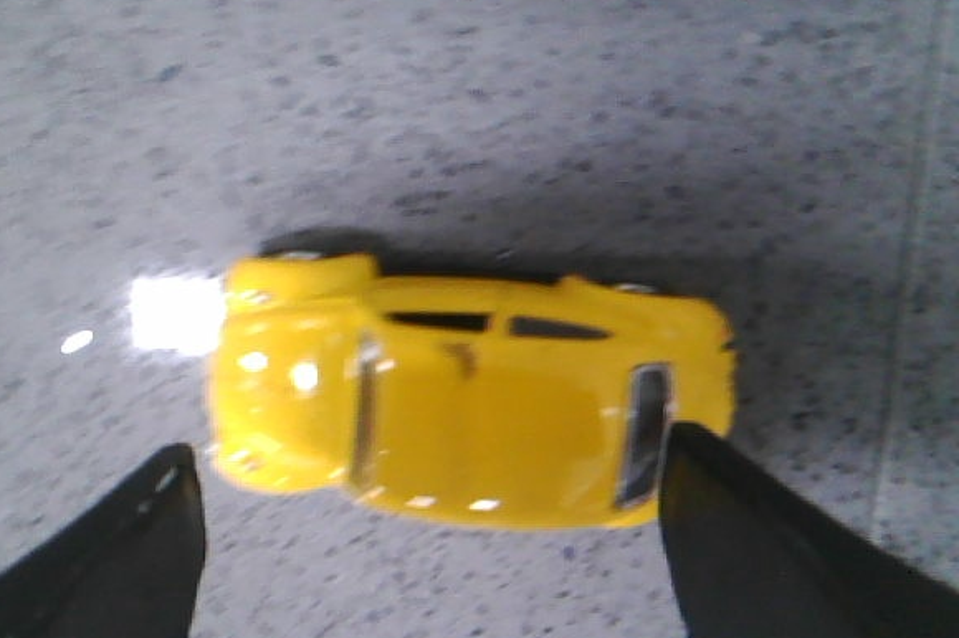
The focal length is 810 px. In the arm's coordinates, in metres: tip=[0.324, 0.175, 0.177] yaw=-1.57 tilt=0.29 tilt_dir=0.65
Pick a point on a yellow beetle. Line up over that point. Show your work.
Yellow beetle: pixel (457, 400)
Going straight down, the gripper lands at: (469, 438)
Offset right in the picture ≈ -0.002 m
Offset up in the picture ≈ 0.007 m
Picture right, in the arm's axes = (cos(yaw), sin(yaw)) = (cos(-1.57), sin(-1.57)) = (0.001, -1.000)
Picture up, in the arm's axes = (-sin(yaw), cos(yaw)) = (1.000, 0.001)
Move = offset right × picture right + offset up × picture up = -0.002 × (0.001, -1.000) + 0.007 × (1.000, 0.001) = (0.007, 0.002) m
Goal = tip + move = (0.324, 0.175) + (0.007, 0.002) = (0.331, 0.177) m
Length of the move = √(0.007² + 0.002²) = 0.007 m
Lined up before the move (within 0.02 m)? 0.007 < 0.02, so yes
